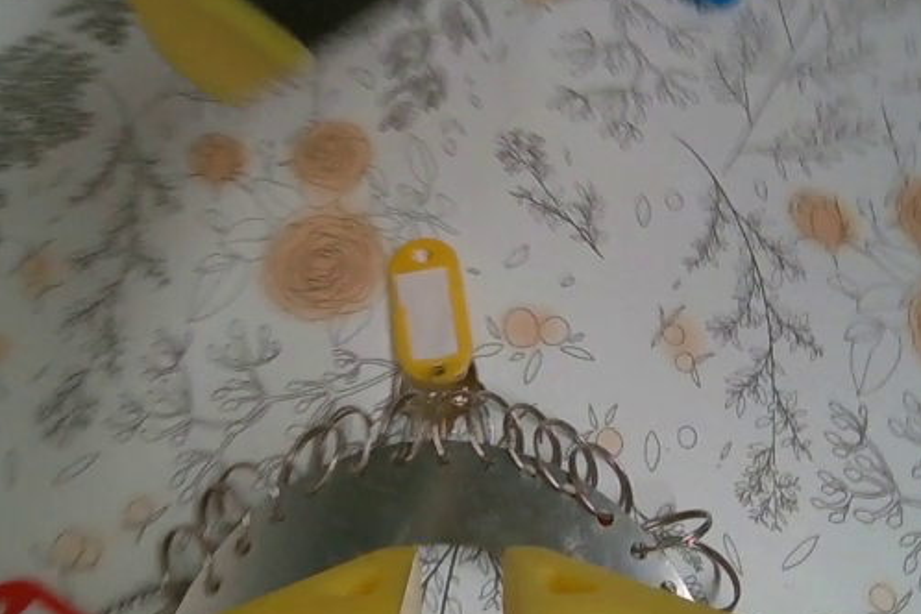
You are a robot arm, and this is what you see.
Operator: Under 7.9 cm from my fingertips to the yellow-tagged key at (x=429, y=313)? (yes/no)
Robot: no
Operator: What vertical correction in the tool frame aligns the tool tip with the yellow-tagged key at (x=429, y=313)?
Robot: 2.5 cm down
